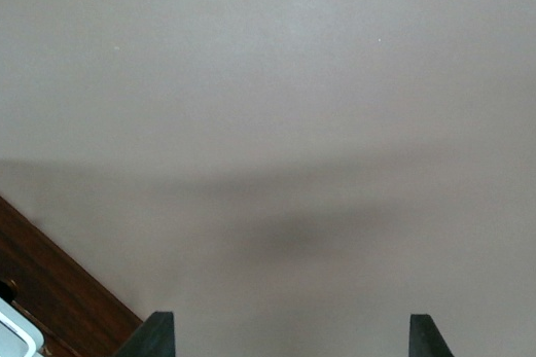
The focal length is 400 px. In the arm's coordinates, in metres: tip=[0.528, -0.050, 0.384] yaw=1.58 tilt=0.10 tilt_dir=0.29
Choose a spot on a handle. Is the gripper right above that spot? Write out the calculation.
Handle: at (12, 342)
Going straight down, the gripper lands at: (299, 136)
Gap right in the picture ~ -0.304 m
Gap up in the picture ~ -0.184 m
Picture right, in the arm's axes = (cos(yaw), sin(yaw)) = (cos(1.58), sin(1.58)) = (-0.009, 1.000)
Picture up, in the arm's axes = (-sin(yaw), cos(yaw)) = (-1.000, -0.009)
Move = gap right * picture right + gap up * picture up = -0.304 * (-0.009, 1.000) + (-0.184) * (-1.000, -0.009) = (0.187, -0.302) m
New position = tip + move = (0.528, -0.050) + (0.187, -0.302) = (0.715, -0.352) m
Length of the move = sqrt(0.187**2 + (-0.302)**2) = 0.355 m
Lined up (within 0.02 m)? 0.355 >= 0.02, so no
